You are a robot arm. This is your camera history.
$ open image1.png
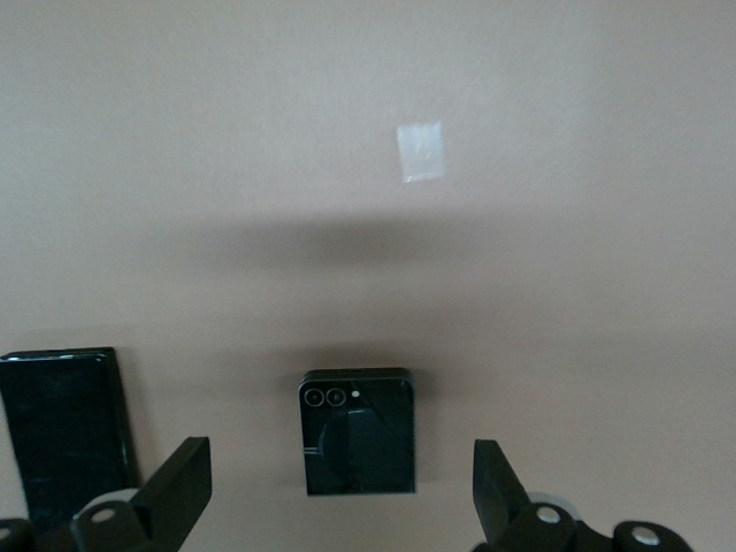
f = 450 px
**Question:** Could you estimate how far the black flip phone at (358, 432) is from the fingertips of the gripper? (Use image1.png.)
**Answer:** 11.3 cm

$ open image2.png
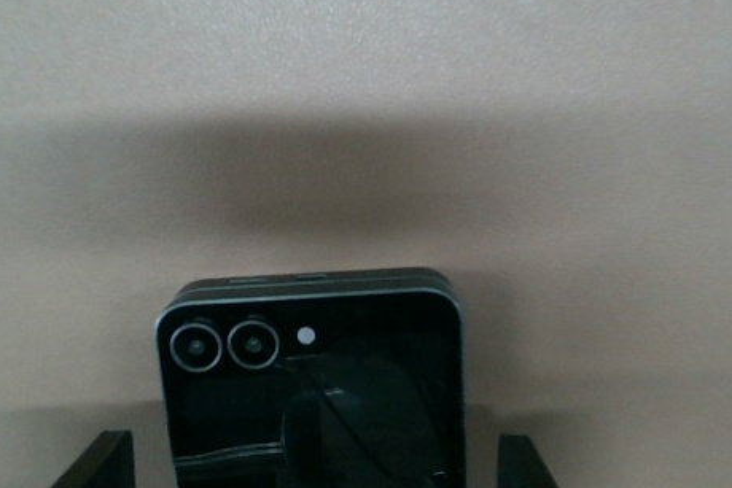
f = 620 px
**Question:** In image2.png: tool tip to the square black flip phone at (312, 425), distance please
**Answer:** 2.5 cm

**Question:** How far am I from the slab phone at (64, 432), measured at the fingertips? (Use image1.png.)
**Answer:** 22.4 cm

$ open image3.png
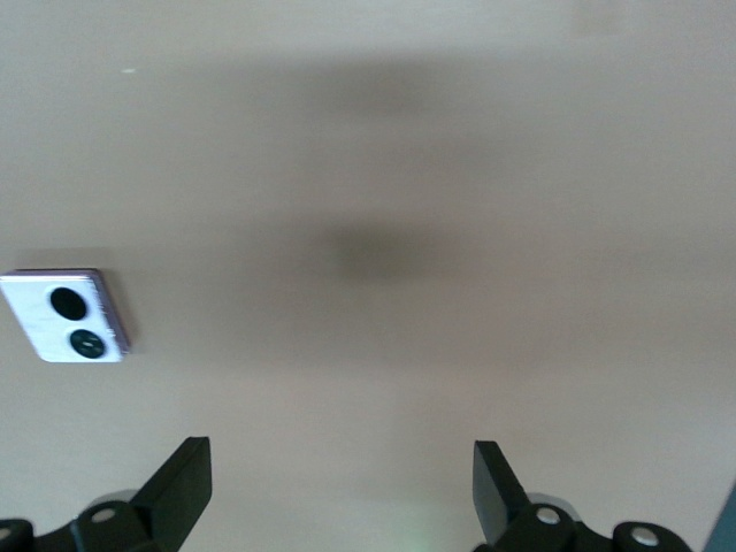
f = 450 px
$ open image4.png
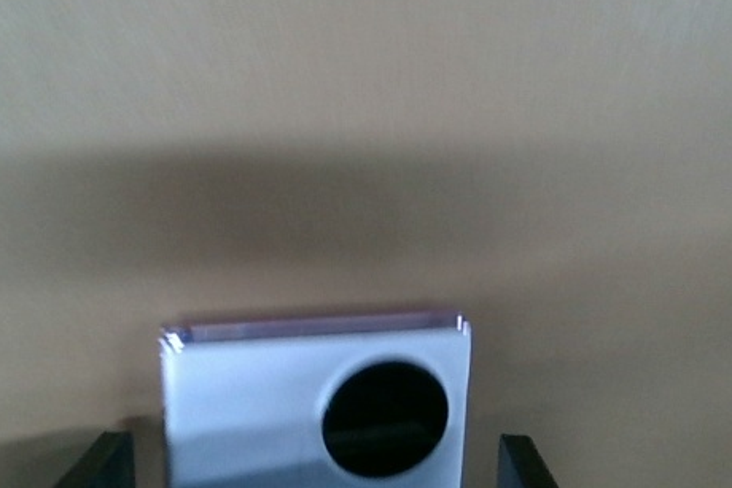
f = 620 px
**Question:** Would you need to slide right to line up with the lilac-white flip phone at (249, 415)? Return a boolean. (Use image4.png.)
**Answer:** false

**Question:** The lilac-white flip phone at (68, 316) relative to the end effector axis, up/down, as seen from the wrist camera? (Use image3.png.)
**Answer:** up by 1.5 cm

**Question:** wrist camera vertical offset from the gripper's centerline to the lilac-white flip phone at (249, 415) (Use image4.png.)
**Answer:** up by 1.6 cm

